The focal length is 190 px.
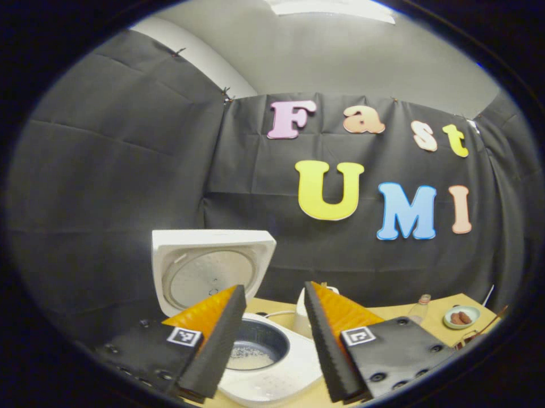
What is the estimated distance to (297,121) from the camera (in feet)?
3.196

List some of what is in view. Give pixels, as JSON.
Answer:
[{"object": "white rice cooker", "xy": [275, 368]}, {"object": "dark inner pot", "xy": [257, 350]}]

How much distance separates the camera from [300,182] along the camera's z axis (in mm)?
882

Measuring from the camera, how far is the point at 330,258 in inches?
30.84

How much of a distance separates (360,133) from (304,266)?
843 mm

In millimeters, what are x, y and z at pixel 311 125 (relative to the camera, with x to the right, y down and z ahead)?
(223, -517, 942)

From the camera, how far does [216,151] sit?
1.085 meters

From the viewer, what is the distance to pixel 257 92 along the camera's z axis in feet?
8.780

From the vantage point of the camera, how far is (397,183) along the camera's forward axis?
739mm

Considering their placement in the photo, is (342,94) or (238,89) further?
(238,89)

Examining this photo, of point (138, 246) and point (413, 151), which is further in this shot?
point (413, 151)

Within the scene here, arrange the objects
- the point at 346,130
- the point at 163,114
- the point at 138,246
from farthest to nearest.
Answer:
1. the point at 346,130
2. the point at 163,114
3. the point at 138,246

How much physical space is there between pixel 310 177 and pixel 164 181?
0.714m

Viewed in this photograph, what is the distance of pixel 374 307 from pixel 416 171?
822mm

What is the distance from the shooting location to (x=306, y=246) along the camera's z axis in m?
0.822

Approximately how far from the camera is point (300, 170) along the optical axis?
2.933 feet

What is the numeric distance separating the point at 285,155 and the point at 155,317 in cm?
119.8

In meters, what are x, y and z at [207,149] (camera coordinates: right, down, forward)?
(-0.409, -0.391, 1.042)
